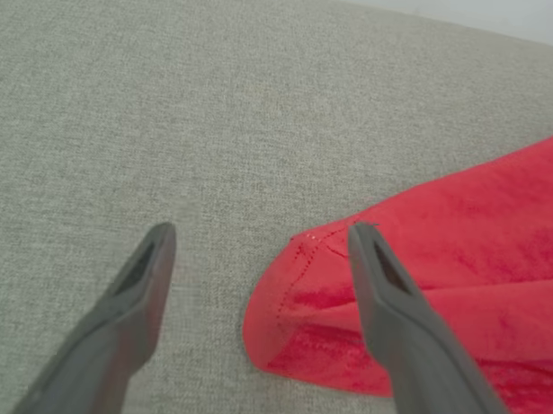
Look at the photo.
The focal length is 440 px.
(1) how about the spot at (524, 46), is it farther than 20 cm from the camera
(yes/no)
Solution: Yes.
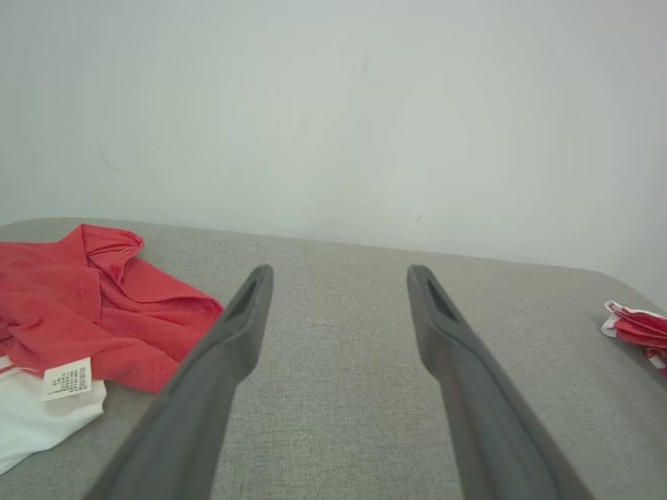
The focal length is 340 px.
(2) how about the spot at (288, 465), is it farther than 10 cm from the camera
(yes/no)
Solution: Yes.
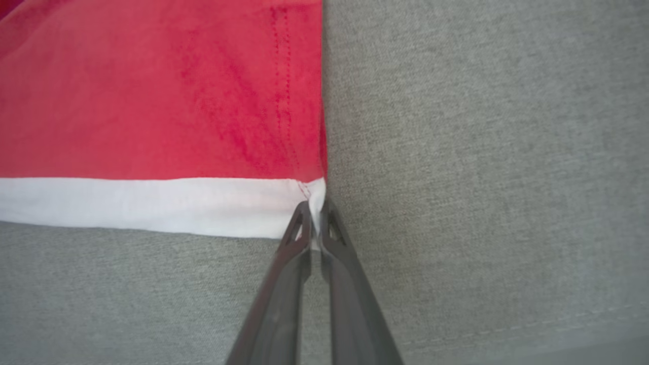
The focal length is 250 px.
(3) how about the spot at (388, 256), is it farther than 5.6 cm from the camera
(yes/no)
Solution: Yes.
